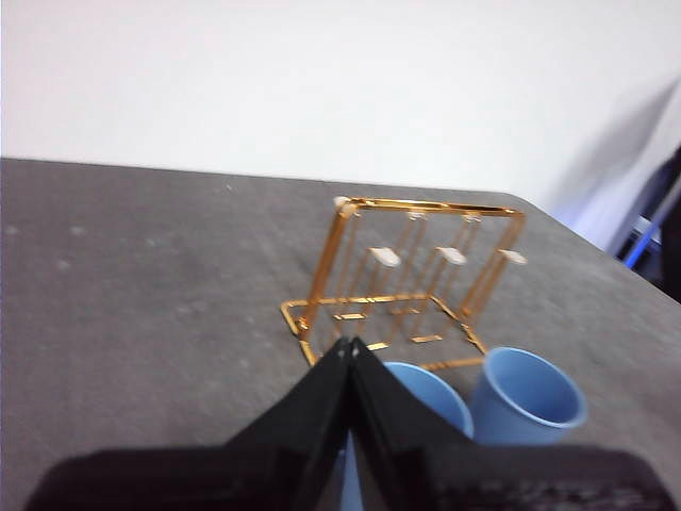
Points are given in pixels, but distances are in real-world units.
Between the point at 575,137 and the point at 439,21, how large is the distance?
1.666ft

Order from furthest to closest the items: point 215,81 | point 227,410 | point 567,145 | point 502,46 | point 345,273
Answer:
point 567,145
point 502,46
point 215,81
point 345,273
point 227,410

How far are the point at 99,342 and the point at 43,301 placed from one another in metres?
0.076

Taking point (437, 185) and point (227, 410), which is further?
point (437, 185)

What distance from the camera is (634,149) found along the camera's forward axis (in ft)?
4.185

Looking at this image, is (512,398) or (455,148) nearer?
(512,398)

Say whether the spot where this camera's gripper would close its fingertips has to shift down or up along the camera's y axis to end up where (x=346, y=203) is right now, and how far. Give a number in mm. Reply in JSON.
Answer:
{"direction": "up", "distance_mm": 75}

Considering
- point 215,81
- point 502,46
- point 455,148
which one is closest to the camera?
point 215,81

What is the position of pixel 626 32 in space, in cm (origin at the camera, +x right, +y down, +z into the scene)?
(59.6, -48.0, 103.8)

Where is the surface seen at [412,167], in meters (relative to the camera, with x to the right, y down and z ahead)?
(0.134, -0.185, 1.009)

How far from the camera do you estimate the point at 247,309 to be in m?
0.536

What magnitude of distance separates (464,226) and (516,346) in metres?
0.325

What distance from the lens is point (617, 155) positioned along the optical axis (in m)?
1.261

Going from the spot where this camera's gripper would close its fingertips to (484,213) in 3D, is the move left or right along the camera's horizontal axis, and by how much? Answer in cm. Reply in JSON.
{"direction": "right", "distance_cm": 14.3}

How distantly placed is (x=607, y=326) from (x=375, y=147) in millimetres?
507

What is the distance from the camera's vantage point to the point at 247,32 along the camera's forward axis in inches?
28.06

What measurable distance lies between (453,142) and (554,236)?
0.289 meters

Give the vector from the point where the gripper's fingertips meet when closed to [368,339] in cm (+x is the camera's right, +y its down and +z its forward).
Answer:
(2.3, 6.8, 42.0)

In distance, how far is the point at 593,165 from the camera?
1.243 meters

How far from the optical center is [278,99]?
0.791 meters

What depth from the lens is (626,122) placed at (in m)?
1.200

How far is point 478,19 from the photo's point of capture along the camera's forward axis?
0.878m

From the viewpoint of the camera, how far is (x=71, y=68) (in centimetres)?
63.6

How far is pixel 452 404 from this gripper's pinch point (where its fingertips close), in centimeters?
24.3

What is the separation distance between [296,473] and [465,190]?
109.4cm

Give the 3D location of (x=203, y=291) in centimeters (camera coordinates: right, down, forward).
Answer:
(-16.1, 3.9, 53.9)

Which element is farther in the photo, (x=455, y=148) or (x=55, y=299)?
(x=455, y=148)
